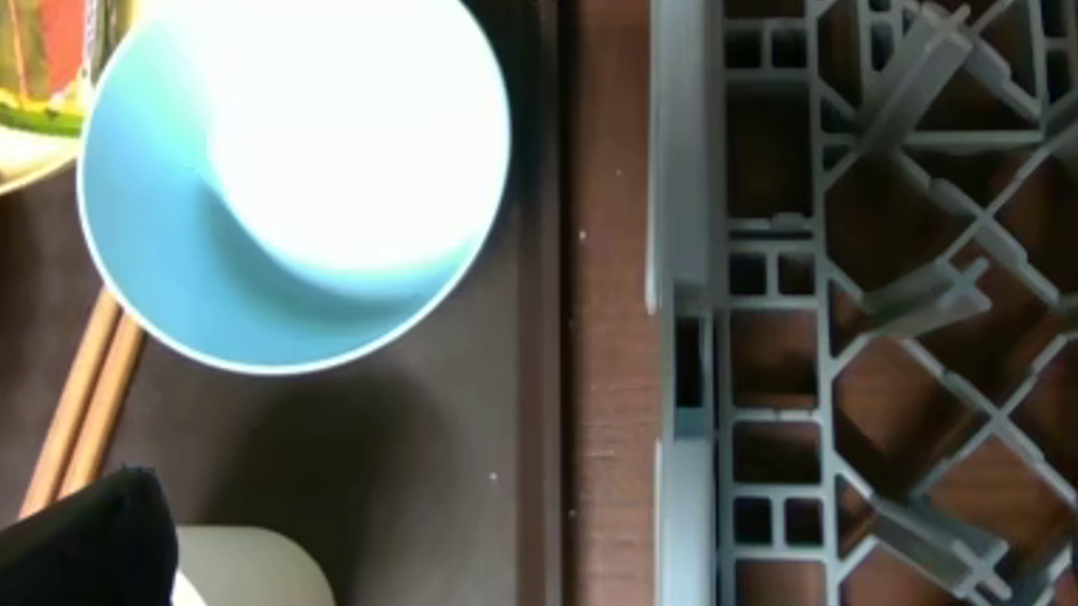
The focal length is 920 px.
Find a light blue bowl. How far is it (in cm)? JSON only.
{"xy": [295, 126], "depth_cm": 28.9}
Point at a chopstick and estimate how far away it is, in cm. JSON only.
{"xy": [100, 369], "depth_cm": 27.8}
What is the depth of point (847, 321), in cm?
25.9
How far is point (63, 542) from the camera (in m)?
0.078
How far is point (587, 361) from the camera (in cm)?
27.3
